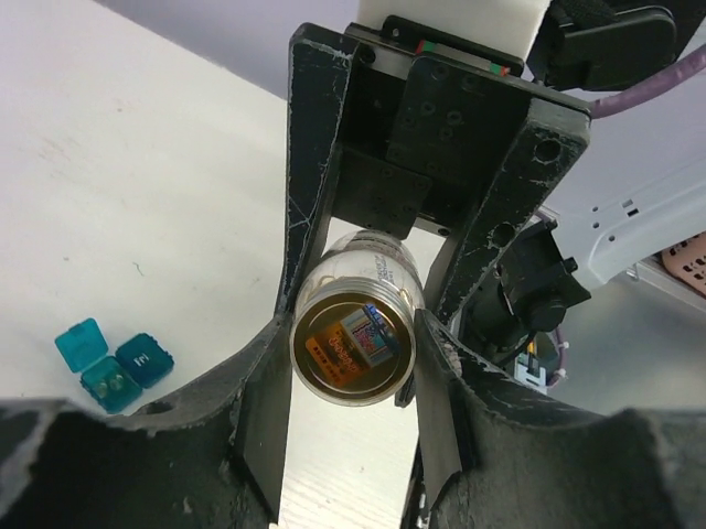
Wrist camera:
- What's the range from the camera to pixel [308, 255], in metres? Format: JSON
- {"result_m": 0.164}
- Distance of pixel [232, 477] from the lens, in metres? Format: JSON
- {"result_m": 0.073}
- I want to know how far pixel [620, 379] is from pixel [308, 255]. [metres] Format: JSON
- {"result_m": 0.553}
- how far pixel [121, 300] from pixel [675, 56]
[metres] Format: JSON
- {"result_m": 0.418}
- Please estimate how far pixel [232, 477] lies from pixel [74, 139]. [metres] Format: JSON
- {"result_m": 0.514}
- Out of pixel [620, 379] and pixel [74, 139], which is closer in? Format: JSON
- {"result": "pixel [74, 139]"}
